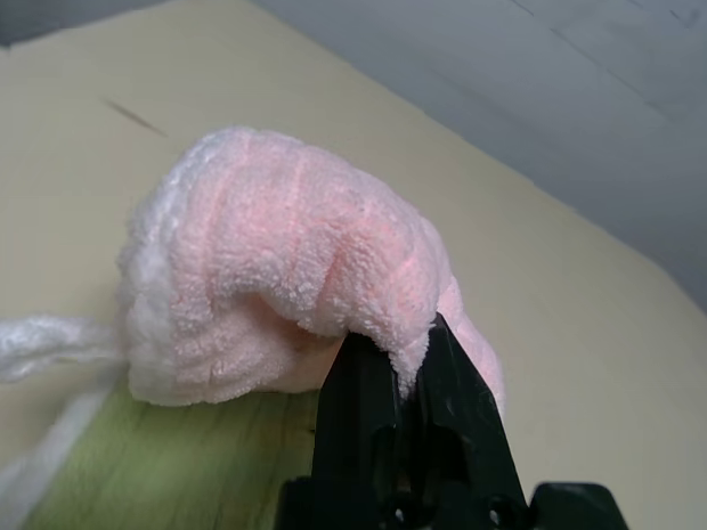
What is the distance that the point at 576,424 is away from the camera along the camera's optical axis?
372 millimetres

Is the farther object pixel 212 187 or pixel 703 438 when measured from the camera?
pixel 703 438

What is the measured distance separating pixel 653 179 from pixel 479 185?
0.953 m

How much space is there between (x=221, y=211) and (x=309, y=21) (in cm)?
123.8

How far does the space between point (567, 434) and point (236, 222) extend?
14.02 inches

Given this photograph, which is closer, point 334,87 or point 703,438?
point 703,438

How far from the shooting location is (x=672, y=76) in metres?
1.204

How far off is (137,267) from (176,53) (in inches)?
19.20

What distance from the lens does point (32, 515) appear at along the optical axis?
0.417 feet

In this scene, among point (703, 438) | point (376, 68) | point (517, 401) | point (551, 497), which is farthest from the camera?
point (376, 68)

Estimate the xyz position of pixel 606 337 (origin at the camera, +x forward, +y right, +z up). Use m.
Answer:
(0.554, 0.312, -0.091)

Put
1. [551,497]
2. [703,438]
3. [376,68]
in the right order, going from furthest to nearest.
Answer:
[376,68] > [703,438] > [551,497]

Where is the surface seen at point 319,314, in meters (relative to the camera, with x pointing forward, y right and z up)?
(0.096, -0.007, -0.011)

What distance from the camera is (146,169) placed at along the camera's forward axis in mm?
318

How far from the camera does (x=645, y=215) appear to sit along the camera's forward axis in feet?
4.756

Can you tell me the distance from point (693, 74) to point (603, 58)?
0.248m

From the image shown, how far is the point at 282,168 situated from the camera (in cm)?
10.2

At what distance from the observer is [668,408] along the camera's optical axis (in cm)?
50.1

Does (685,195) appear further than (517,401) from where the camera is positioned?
Yes

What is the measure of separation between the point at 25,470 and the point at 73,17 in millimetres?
1371

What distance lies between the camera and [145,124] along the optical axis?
1.172ft

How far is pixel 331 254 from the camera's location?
0.094 m

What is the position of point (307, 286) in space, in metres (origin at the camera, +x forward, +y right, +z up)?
(0.094, -0.010, -0.005)
